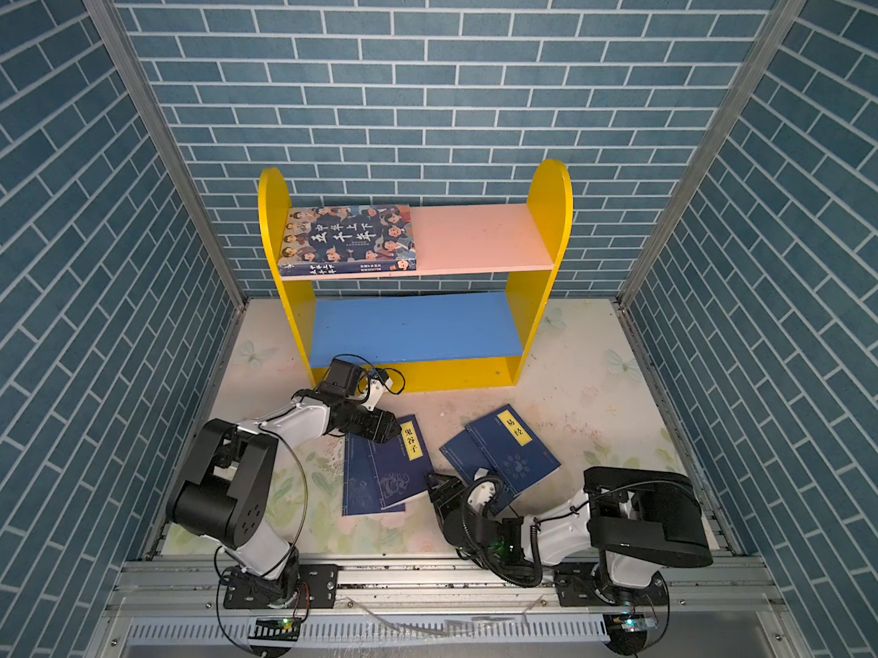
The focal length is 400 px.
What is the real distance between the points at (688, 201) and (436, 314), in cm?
68.1
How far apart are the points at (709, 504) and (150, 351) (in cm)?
127.0
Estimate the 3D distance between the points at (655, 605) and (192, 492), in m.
0.78
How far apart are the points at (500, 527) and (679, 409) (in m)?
0.67
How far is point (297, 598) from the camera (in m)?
0.73
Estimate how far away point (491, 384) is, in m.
1.05
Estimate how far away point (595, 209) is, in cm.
104.4
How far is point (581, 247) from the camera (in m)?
1.14
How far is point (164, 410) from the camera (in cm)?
91.0
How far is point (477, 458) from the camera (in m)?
0.91
